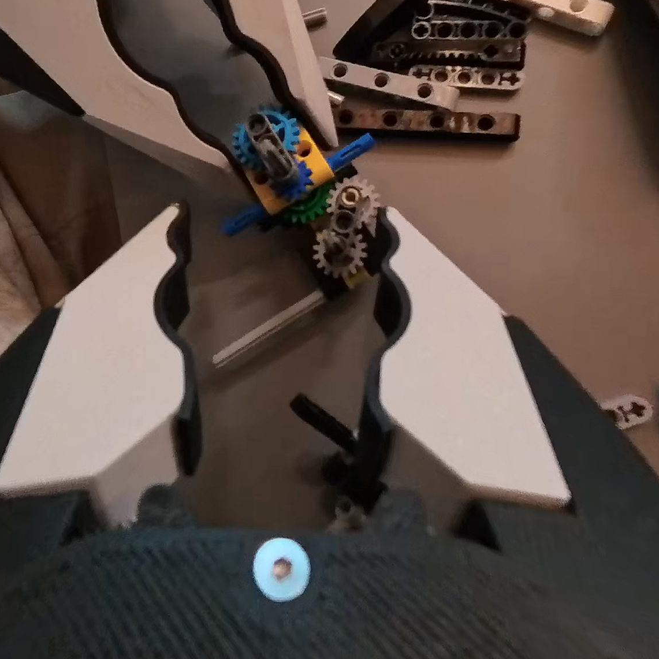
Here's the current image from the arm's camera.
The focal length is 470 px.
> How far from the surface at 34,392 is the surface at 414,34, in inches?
6.4
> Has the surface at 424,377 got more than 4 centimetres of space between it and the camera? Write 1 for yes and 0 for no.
1
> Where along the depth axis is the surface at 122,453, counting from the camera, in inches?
2.6
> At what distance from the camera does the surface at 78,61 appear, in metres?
0.110
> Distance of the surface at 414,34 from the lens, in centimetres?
15.6
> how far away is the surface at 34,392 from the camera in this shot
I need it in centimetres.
7.2
